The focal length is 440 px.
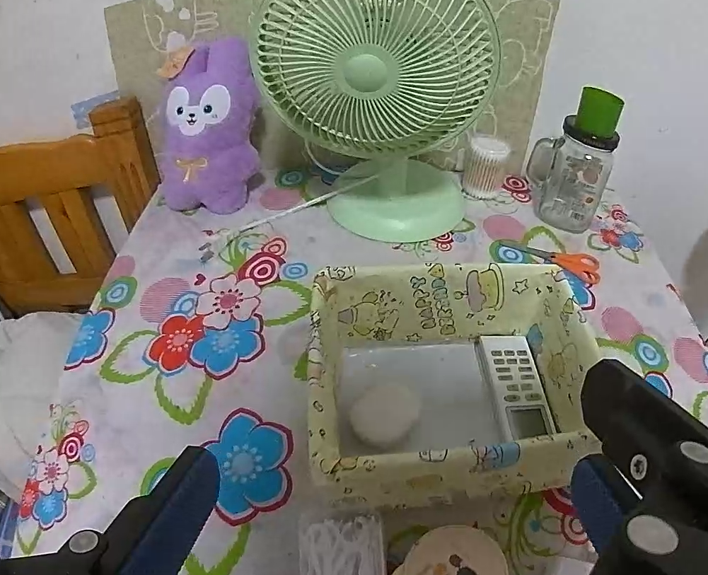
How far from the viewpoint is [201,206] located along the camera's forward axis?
0.56 meters

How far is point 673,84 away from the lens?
481 millimetres

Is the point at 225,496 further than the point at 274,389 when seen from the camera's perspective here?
No

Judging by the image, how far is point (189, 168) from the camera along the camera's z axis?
503mm

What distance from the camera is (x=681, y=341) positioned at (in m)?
0.39

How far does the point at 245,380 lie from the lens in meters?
0.37

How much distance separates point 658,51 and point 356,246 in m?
0.53

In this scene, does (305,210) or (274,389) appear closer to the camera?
(274,389)

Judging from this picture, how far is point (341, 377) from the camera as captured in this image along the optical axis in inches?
14.02

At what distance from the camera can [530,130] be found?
57.2 centimetres

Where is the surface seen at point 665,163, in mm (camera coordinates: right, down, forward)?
(520, -228, 581)

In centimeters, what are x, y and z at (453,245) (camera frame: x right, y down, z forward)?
(11.4, -4.9, 49.3)

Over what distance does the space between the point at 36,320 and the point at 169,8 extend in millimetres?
459

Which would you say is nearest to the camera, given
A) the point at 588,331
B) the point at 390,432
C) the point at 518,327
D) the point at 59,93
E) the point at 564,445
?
the point at 564,445

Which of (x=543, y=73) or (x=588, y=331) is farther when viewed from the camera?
(x=543, y=73)

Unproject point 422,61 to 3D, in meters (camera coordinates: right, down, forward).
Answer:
(0.050, -0.181, 0.309)

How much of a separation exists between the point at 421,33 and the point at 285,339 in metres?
0.29

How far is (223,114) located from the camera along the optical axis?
481mm

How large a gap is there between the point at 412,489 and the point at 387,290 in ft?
0.49

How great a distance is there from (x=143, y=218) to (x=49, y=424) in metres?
0.31

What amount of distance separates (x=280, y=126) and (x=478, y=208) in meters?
0.29

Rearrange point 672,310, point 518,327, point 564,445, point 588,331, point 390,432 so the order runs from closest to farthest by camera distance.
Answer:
point 564,445
point 588,331
point 390,432
point 518,327
point 672,310

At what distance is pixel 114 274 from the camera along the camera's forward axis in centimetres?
47.4
